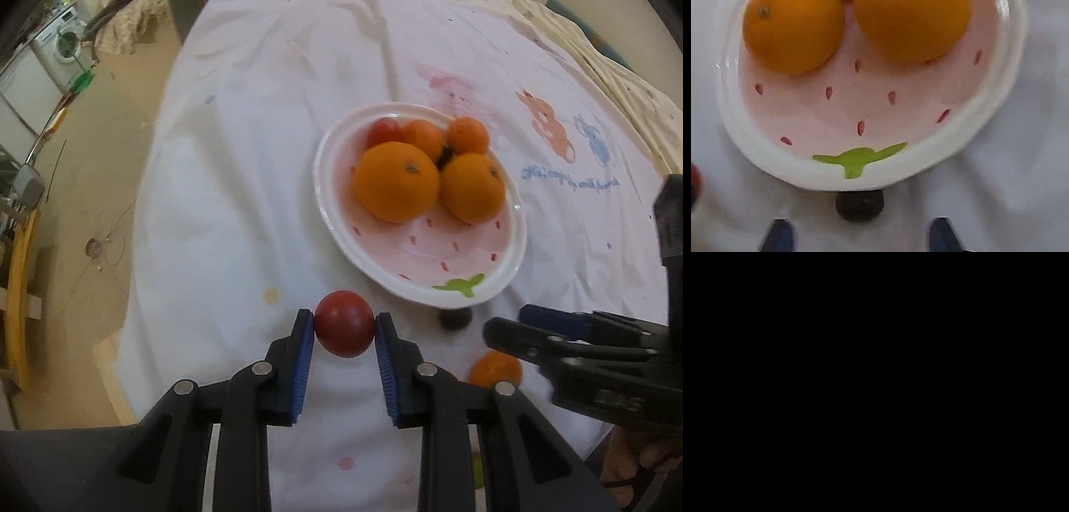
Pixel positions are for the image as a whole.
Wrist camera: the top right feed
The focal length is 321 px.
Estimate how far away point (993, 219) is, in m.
0.14
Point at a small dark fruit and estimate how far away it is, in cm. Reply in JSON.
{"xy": [859, 205], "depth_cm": 16.7}
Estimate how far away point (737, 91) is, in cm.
20.1
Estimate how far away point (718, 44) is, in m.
0.22
